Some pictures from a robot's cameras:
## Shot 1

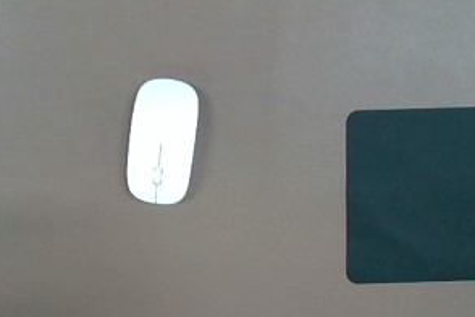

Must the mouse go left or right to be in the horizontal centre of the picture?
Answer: Right
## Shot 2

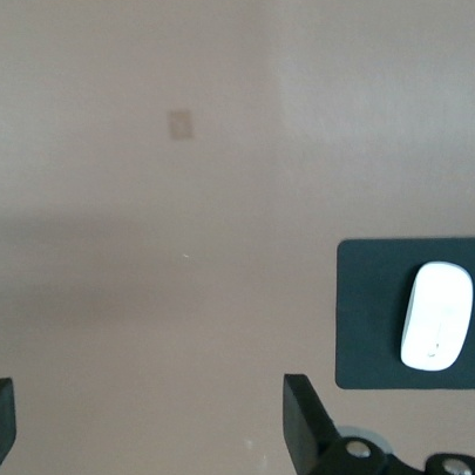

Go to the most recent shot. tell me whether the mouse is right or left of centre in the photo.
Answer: Right
